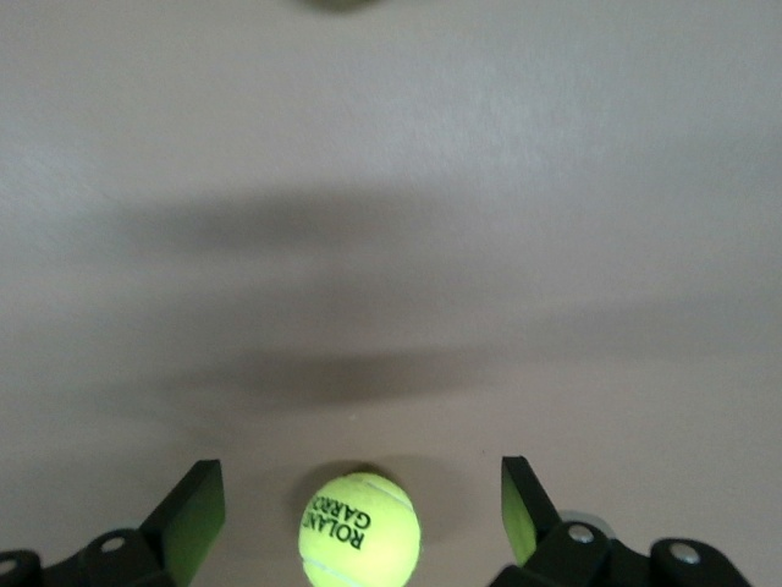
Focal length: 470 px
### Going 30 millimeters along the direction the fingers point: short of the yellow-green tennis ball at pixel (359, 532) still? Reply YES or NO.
YES

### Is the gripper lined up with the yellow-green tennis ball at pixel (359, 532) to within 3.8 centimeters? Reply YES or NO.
NO

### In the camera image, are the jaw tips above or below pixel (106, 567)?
above

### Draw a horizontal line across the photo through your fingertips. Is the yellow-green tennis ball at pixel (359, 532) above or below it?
below

